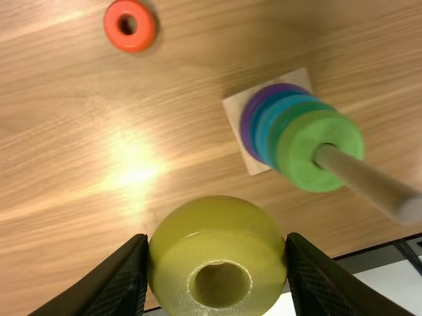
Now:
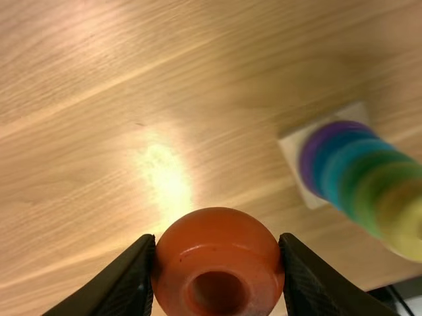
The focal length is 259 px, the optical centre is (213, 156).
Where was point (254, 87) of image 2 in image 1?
[202, 44]
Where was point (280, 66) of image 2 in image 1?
[229, 24]
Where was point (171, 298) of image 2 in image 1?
on the gripper
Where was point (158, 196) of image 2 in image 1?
[97, 152]
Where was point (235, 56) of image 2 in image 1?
[183, 9]
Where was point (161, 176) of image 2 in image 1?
[100, 130]
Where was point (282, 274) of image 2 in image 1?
on the gripper
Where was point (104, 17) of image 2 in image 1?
out of view
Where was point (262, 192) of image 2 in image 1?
[205, 156]
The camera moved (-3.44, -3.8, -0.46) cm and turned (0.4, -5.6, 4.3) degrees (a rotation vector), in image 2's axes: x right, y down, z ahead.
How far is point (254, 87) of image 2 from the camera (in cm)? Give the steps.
Match in image 1: (202, 44)
Lens distortion: small
Without the rotation = (202, 44) rotated by (-0.4, 5.6, -4.3) degrees = (219, 46)
Shift in y = 46 − 87 = -41 px
Pixels from centre = 46 − 156 = -110 px
Depth = (focal length × move down − pixels from centre × move ahead) ÷ shift = (259 × (-3.8) − (-110) × (-0.46)) ÷ (-41) = (-984.2 − 50.6) ÷ (-41) = -1034.8 ÷ (-41) = 25.2 cm
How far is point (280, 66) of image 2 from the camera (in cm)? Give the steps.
Match in image 1: (229, 24)
Lens distortion: small
Without the rotation = (229, 24) rotated by (-0.4, 5.6, -4.3) degrees = (245, 23)
Shift in y = 23 − 66 = -43 px
Pixels from centre = 23 − 156 = -133 px
Depth = (focal length × move down − pixels from centre × move ahead) ÷ shift = (259 × (-3.8) − (-133) × (-0.46)) ÷ (-43) = (-984.2 − 61.18) ÷ (-43) = -1045.38 ÷ (-43) = 24.3 cm
